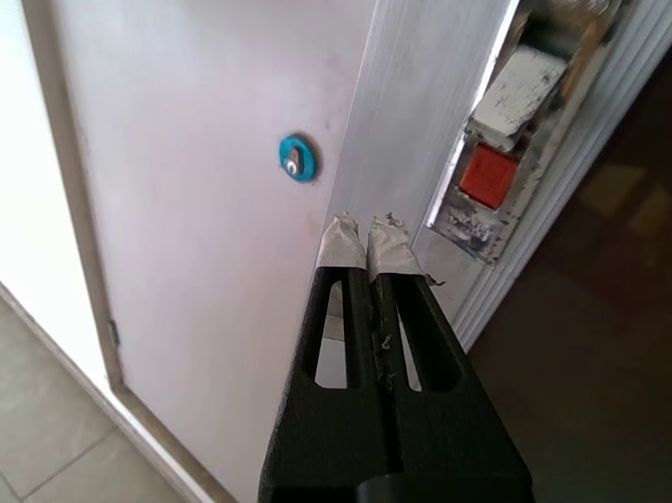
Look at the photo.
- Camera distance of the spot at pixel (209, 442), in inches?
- The spot at pixel (209, 442) has a depth from the camera of 39.6 in.
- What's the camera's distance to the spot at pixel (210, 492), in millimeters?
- The spot at pixel (210, 492) has a depth from the camera of 1090 mm.
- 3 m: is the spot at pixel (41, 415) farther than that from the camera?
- No.
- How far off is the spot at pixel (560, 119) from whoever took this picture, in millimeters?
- The spot at pixel (560, 119) sits 133 mm from the camera.
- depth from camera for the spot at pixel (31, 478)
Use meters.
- The camera sees the spot at pixel (31, 478) at a depth of 1.177 m.
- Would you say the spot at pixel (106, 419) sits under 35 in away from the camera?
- No.
